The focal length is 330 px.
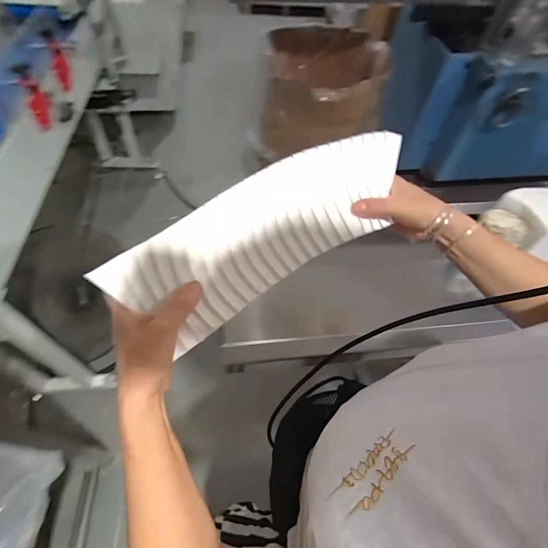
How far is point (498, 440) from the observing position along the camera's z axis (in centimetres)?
17.4

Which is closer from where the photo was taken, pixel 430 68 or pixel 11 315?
pixel 11 315

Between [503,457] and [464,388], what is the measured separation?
3.36 inches

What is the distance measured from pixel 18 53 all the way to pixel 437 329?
4.180 ft

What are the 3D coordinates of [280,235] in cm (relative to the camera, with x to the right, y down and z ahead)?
(0.7, -4.2, 36.9)

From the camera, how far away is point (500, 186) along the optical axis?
1966 mm

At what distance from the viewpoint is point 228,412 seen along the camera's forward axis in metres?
1.46

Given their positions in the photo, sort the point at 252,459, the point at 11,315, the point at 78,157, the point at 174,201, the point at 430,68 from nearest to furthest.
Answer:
1. the point at 11,315
2. the point at 252,459
3. the point at 430,68
4. the point at 78,157
5. the point at 174,201

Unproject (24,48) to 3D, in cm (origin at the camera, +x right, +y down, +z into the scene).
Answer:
(-70.4, -63.7, 94.4)

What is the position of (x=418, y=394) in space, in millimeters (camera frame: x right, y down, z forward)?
(112, 94, 259)

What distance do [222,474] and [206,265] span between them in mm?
1177

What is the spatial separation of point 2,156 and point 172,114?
1.98 m

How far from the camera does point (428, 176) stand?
6.561ft

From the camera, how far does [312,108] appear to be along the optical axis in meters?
1.44

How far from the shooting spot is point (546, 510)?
0.13 meters

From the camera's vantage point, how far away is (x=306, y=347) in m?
0.52

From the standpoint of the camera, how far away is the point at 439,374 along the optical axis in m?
0.28

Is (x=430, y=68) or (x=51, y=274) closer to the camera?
(x=51, y=274)

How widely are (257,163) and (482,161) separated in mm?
1247

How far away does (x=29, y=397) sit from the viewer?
4.063ft

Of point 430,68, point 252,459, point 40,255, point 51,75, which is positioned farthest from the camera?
point 430,68

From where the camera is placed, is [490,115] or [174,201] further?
[174,201]

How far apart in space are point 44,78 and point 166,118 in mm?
1624
